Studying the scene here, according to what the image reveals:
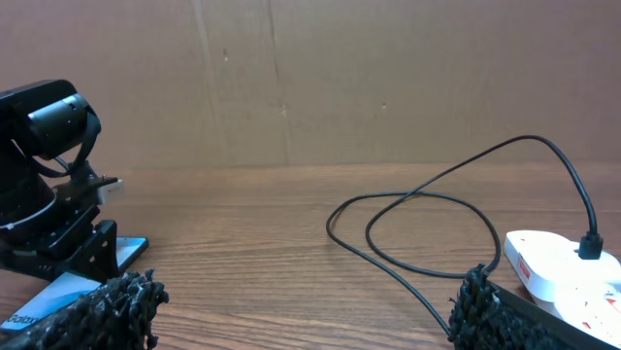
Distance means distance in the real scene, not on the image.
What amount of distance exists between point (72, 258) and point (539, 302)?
450 millimetres

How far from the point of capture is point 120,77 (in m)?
0.650

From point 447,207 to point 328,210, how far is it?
6.81 inches

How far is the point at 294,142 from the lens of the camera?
2.089 feet

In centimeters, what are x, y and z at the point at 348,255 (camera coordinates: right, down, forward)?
(5.0, 9.9, 38.4)

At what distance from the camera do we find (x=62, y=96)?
0.313 meters

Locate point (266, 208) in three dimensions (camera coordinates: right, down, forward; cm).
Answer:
(-6.6, 5.6, 50.8)

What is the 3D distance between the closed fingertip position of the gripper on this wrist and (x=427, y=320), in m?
0.248

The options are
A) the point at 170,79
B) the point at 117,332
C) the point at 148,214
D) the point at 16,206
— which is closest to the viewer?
the point at 117,332

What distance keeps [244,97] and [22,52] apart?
0.501m

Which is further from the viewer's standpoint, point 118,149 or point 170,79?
point 118,149

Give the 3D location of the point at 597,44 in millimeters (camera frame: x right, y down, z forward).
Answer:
(443, -198, 478)

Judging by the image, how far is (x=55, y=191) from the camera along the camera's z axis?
0.338 meters

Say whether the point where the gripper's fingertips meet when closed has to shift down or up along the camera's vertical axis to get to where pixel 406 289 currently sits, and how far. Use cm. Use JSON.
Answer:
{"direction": "down", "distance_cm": 8.6}

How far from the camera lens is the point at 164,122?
2.212 ft

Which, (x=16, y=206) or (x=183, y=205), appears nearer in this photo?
(x=16, y=206)

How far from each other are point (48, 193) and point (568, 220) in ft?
1.998

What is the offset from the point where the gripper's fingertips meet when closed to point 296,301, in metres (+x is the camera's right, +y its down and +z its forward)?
(-0.011, 0.099, 0.233)

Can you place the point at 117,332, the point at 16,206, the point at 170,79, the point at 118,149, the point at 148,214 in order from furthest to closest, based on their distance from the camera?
the point at 118,149
the point at 170,79
the point at 148,214
the point at 16,206
the point at 117,332

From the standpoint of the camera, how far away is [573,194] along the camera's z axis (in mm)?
449

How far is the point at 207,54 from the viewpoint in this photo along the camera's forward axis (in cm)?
59.9

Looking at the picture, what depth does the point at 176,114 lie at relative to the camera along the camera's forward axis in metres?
0.662

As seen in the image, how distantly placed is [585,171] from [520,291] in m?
0.333

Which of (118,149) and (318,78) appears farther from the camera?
(118,149)

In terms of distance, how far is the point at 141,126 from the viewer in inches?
27.15

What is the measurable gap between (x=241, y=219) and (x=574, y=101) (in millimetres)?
576

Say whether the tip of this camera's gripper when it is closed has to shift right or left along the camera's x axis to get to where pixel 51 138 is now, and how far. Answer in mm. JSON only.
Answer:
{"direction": "left", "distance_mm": 245}
